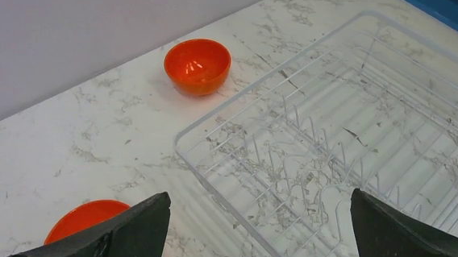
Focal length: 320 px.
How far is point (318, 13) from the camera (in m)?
0.699
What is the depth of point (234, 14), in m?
0.688
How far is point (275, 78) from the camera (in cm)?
59.0
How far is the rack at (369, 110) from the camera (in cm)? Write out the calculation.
Actual span ≈ 40.1 cm
Edges: (286, 62), (451, 233)
Apparent span = √((451 − 286)² + (233 − 62)²) = 238 px
Depth = focal length × actual span / apparent span = 320 × 40.1 / 238 = 53.9 cm
